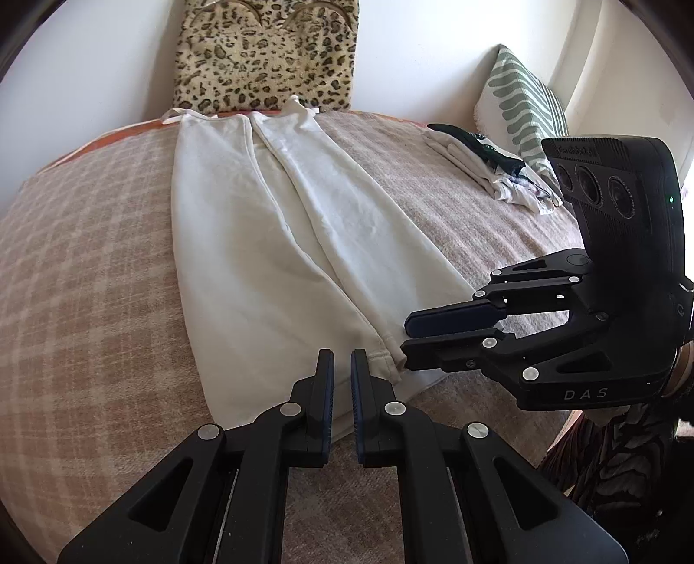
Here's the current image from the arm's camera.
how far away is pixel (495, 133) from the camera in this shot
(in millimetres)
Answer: Approximately 638 millimetres.
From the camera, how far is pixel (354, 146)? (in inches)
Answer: Approximately 12.6 inches.
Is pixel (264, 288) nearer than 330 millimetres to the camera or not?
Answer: yep
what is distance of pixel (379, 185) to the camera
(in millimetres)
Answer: It's about 242 millimetres away.
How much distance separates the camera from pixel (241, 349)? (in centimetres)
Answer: Roughly 12.1 centimetres from the viewpoint.
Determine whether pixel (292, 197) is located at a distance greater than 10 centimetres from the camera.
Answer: yep
